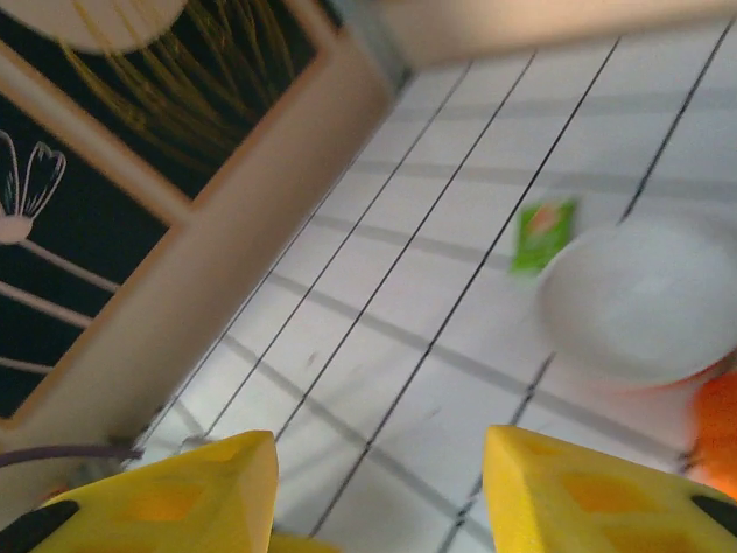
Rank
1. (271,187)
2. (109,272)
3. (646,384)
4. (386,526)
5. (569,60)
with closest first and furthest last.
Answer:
(646,384), (386,526), (569,60), (109,272), (271,187)

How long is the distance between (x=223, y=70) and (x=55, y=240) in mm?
307

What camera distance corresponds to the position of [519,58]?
0.591 metres

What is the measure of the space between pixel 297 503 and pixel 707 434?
1.003 feet

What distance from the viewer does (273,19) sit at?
655 millimetres

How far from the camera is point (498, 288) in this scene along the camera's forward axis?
0.403 m

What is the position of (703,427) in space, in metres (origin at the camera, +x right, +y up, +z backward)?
(0.160, -0.072, -0.217)

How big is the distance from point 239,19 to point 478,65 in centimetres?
33.4

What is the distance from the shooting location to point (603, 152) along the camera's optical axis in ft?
1.395

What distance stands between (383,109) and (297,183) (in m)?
0.211

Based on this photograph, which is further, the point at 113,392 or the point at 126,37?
the point at 113,392

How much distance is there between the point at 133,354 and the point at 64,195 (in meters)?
0.221

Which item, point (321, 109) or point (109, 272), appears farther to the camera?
point (321, 109)

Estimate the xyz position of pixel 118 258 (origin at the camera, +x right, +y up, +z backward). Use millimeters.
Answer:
(-323, 23, -591)

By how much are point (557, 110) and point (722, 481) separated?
0.397 meters

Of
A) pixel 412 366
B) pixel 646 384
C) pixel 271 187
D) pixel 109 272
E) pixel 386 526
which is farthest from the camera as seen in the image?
pixel 271 187

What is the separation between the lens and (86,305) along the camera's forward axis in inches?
22.77

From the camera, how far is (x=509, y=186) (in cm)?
46.9

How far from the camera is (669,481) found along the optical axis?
0.066 metres

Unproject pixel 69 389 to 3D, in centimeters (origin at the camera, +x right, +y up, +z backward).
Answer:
(-38.4, -14.5, -58.3)

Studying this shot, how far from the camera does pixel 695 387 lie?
0.912ft

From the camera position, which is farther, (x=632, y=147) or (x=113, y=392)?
(x=113, y=392)

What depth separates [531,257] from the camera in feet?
1.278
